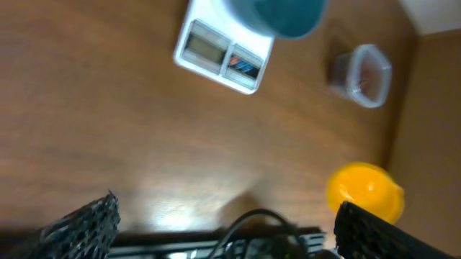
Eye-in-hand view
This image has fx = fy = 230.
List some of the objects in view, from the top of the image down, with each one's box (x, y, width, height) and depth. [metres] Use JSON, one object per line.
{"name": "white digital kitchen scale", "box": [174, 0, 100, 94], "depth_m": 0.341}
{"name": "clear plastic container", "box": [331, 45, 61, 63], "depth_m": 0.568}
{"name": "yellow cup", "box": [326, 163, 78, 61], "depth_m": 0.242}

